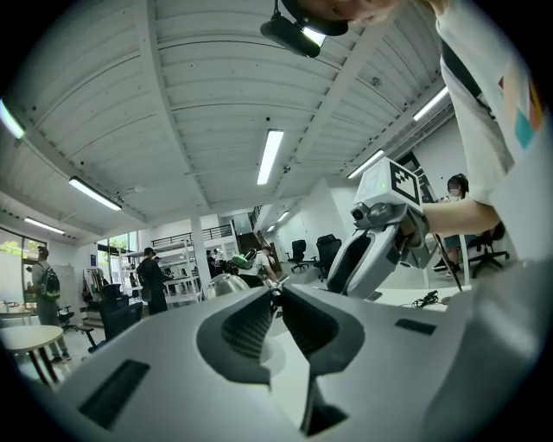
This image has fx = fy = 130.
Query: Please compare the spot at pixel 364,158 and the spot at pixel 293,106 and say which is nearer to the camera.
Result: The spot at pixel 293,106.
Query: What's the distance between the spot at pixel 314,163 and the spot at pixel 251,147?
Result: Around 5.5 ft, point to point.
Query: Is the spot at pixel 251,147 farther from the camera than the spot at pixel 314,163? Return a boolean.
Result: false
